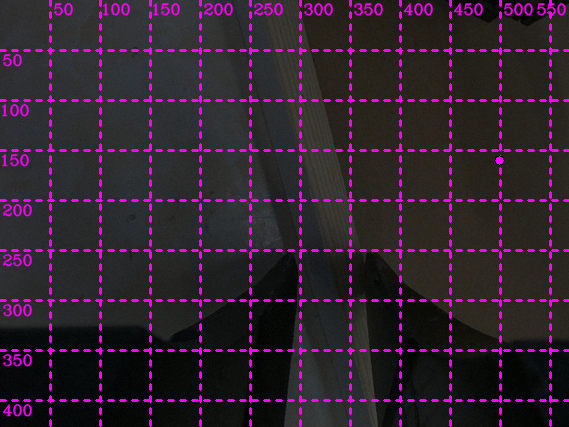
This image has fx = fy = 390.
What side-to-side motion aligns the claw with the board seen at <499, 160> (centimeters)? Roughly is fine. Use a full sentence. Centering the tool tip on the board seen at <499, 160> calls for a sideways translation of 9 cm right.
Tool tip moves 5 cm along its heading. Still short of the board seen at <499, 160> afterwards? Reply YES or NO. YES
